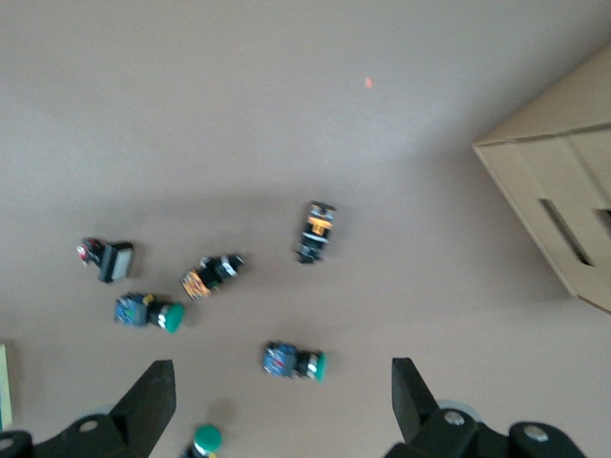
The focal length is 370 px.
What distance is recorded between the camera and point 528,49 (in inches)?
16.66

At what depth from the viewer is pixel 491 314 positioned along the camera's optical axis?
47.9 centimetres

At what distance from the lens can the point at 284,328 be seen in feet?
1.611

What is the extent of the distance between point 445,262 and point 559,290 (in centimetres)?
15.3

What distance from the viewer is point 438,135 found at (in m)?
0.444

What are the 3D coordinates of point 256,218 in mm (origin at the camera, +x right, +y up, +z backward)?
(-65, 16, -468)

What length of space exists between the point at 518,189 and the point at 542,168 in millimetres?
77

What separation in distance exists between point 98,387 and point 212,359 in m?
0.171

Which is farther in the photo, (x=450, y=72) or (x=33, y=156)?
(x=33, y=156)

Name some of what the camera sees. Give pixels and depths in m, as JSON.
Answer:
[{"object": "green-capped button", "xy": [293, 363], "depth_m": 0.469}]

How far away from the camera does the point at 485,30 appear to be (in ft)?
1.384

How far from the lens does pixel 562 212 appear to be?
355 millimetres

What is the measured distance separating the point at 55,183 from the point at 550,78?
0.619 meters

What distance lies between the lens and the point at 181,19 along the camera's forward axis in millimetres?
432

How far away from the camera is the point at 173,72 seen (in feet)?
1.450

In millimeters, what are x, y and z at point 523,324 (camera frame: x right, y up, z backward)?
(283, -124, -480)

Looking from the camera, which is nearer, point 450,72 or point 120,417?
point 120,417

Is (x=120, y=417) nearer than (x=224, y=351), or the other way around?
(x=120, y=417)
